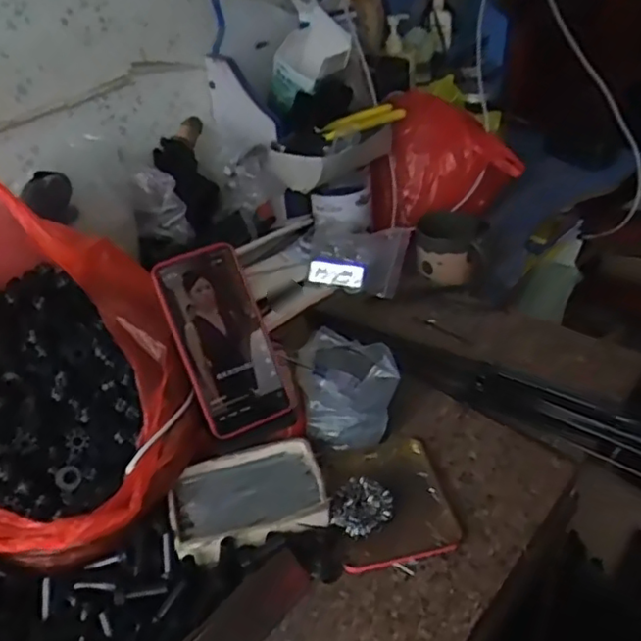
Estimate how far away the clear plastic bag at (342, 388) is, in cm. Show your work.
Edges: (335, 331), (335, 449)
True span ≈ 11.8 cm
Span in pixels = 449 - 331 = 118 px
Focal length ≈ 630 px
Depth = focal length × true span / span in pixels = 630 × 11.8 / 118 = 63.0 cm
